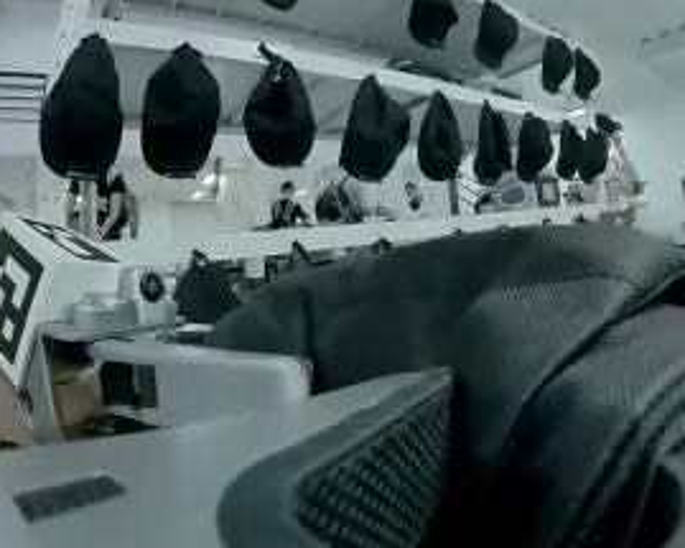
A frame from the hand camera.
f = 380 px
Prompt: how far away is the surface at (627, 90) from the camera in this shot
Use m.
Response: 3.574 metres.

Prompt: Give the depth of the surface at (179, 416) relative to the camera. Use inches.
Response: It's 6.8 inches away.

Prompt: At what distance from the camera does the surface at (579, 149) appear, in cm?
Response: 130.9 centimetres.

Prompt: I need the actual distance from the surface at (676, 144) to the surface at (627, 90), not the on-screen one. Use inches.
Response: Somewhere around 39.5 inches.

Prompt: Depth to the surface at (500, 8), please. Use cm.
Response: The depth is 105.9 centimetres.

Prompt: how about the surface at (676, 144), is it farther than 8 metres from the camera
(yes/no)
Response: no

